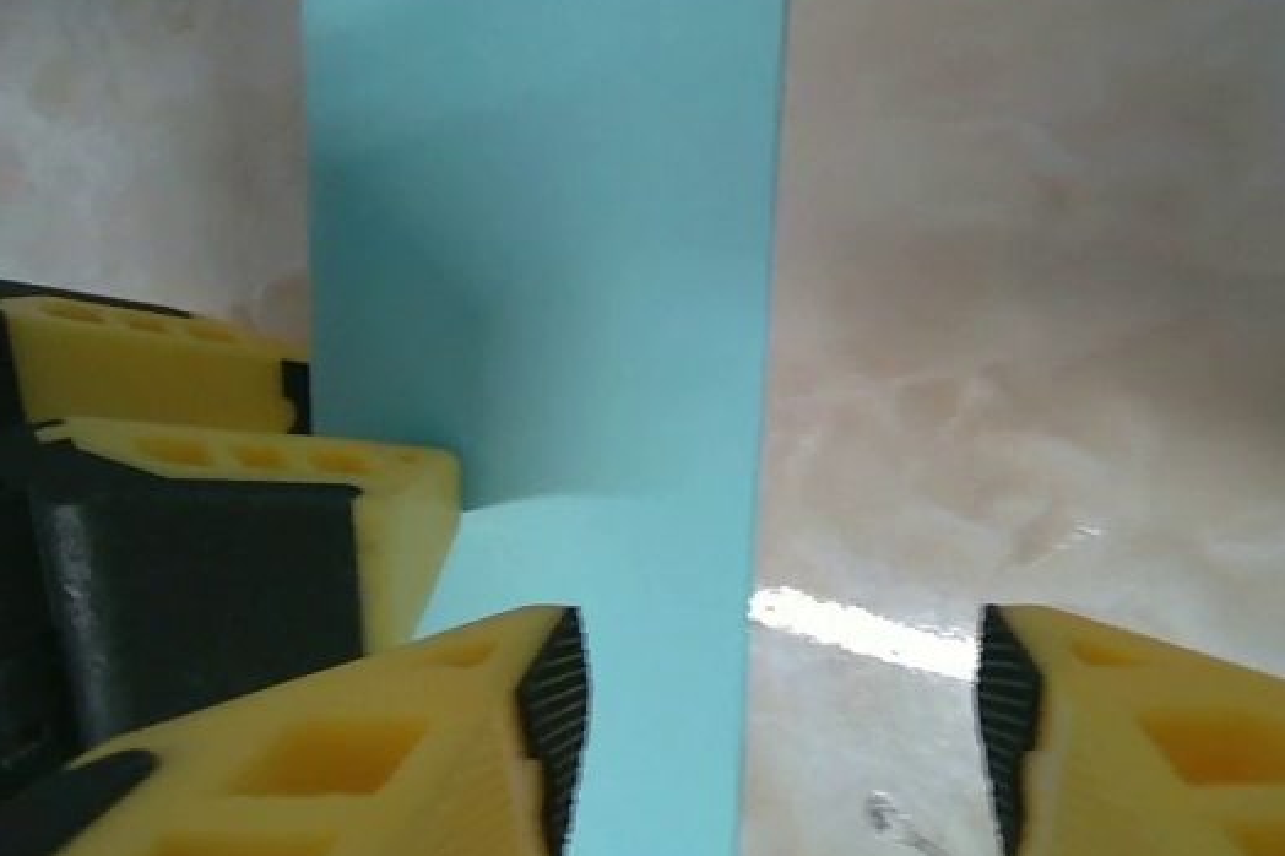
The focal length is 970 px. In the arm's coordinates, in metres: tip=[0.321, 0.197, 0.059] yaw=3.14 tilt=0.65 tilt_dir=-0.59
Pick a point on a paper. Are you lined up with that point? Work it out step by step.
Paper: pixel (545, 101)
Spot straight below the gripper: (970, 509)
Offset right in the picture ≈ -0.077 m
Offset up in the picture ≈ 0.059 m
Picture right, in the arm's axes = (cos(yaw), sin(yaw)) = (cos(3.14), sin(3.14)) = (-1.000, 0.002)
Picture up, in the arm's axes = (-sin(yaw), cos(yaw)) = (-0.002, -1.000)
Move = offset right × picture right + offset up × picture up = -0.077 × (-1.000, 0.002) + 0.059 × (-0.002, -1.000) = (0.077, -0.059) m
Target = tip + move = (0.321, 0.197) + (0.077, -0.059) = (0.398, 0.138) m
Distance to move = √(0.077² + (-0.059)²) = 0.097 m
Lined up (within 0.02 m)? 0.097 ≥ 0.02, so no
